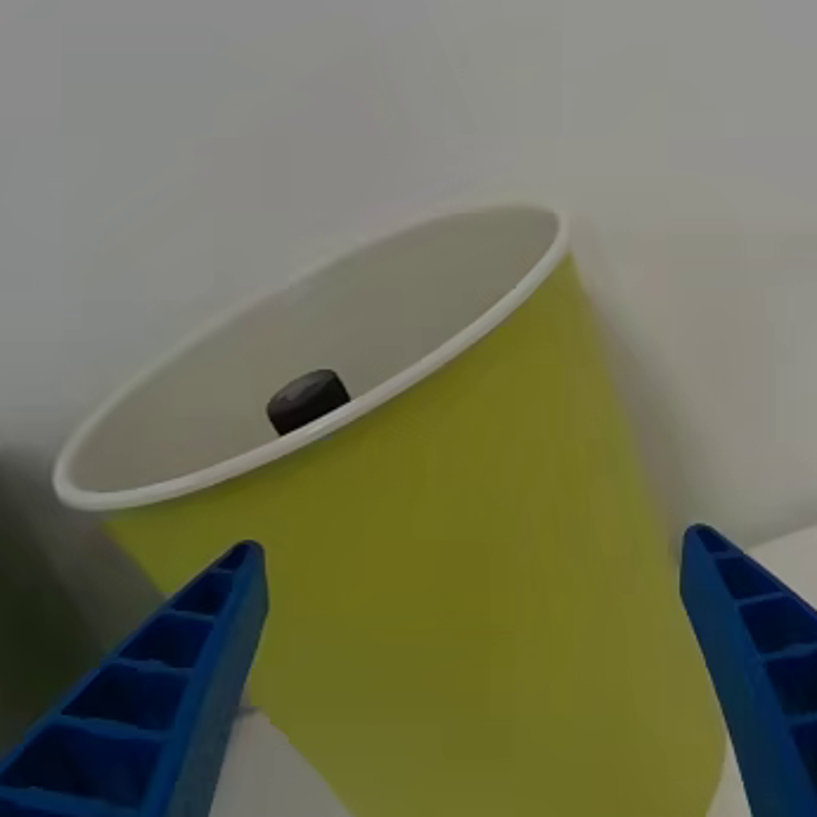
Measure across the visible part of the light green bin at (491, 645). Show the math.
Real size ≈ 28.2 cm
Opposite edges: (259, 301), (714, 796)
Size in the image = √((714 − 259)² + (796 − 301)²) = 672 px
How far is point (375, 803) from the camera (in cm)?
33.0
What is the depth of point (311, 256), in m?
0.44
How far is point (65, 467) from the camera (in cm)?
32.2
